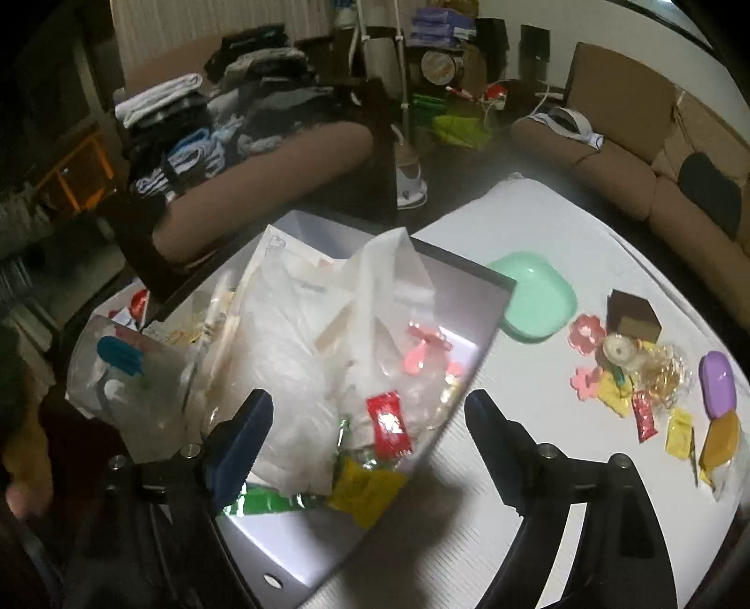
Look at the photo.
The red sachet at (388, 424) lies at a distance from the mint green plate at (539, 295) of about 0.288 metres.
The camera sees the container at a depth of 0.206 metres.
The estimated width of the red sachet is 0.022 metres.
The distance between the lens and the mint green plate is 0.345 metres.
